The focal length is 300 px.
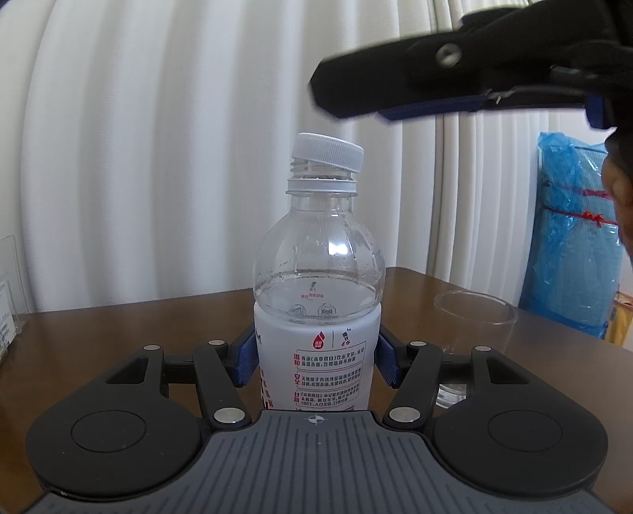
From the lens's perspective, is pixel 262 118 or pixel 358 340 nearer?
pixel 358 340

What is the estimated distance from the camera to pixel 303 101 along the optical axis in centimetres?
49.0

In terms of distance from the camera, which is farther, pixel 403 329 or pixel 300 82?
pixel 300 82

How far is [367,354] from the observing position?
118 millimetres

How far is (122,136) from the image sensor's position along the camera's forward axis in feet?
1.10

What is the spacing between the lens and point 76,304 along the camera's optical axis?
1.148 ft

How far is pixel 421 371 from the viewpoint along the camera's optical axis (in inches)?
3.27

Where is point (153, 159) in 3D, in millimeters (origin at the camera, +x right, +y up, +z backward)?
(-260, 163, -395)

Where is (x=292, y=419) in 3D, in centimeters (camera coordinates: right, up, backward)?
(-0.6, -3.7, -6.2)

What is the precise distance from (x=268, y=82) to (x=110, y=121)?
27.2 cm

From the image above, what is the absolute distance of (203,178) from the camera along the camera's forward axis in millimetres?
426

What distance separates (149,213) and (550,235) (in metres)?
1.43

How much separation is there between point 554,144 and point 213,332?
1.40 m

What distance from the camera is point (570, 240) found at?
0.90m

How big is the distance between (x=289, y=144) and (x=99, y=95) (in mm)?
341

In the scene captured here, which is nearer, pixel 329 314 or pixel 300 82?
pixel 329 314

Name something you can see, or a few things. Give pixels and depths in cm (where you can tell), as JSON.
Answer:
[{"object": "blue plastic bag", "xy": [570, 237], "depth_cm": 90.1}, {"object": "bottle", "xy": [314, 316], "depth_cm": 10.8}, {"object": "clear cup", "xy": [474, 324]}, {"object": "brown table", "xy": [118, 328], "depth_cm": 30.2}, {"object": "white cap", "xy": [327, 152], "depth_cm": 10.1}]

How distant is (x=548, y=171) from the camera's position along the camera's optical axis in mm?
952
